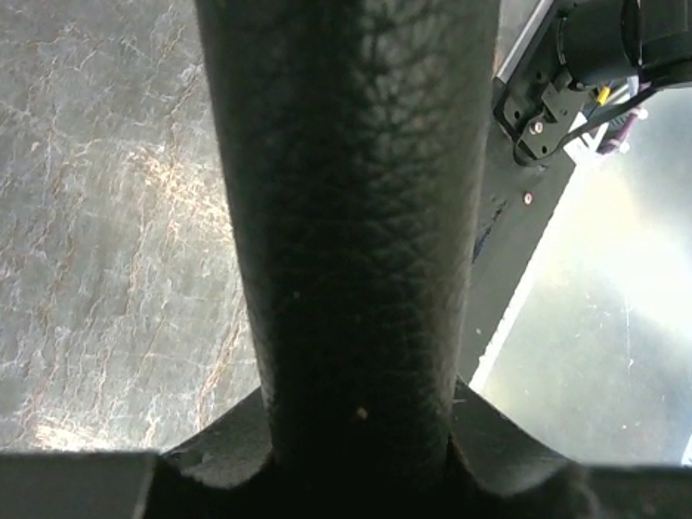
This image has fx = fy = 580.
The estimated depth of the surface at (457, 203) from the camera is 60 millimeters.
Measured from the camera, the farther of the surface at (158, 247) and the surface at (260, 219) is the surface at (158, 247).
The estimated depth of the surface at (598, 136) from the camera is 499 millimeters.
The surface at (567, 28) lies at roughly 435 millimeters from the camera.
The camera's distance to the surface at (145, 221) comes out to 302 millimeters.
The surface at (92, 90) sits 285 millimeters from the camera.
